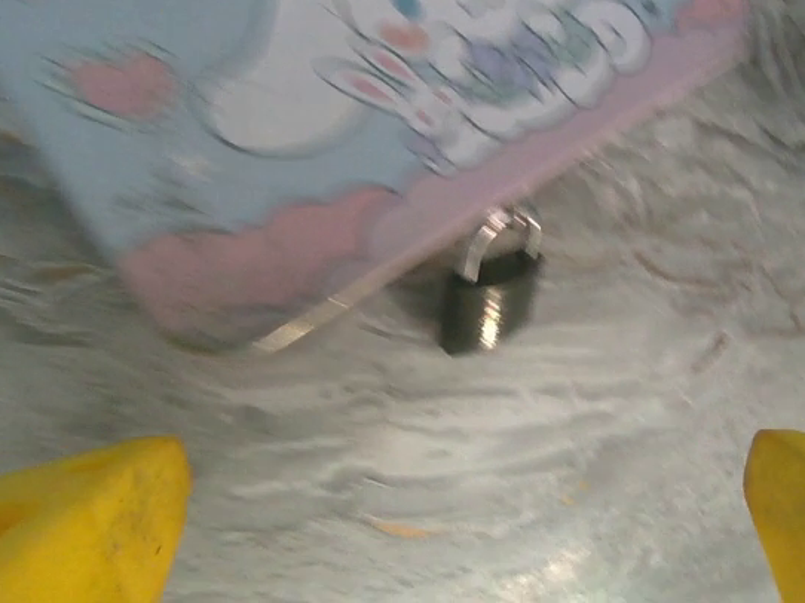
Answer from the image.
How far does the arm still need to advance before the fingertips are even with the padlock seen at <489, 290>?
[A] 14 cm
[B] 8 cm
[B]

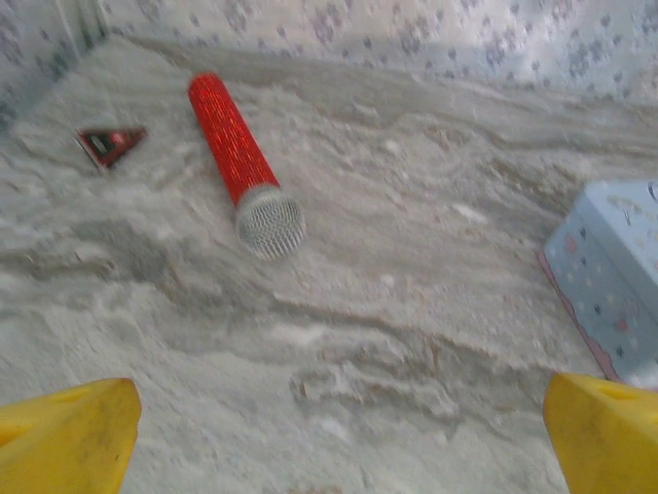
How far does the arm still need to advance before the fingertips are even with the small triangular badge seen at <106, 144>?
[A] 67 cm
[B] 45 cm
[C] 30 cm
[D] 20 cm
[C]

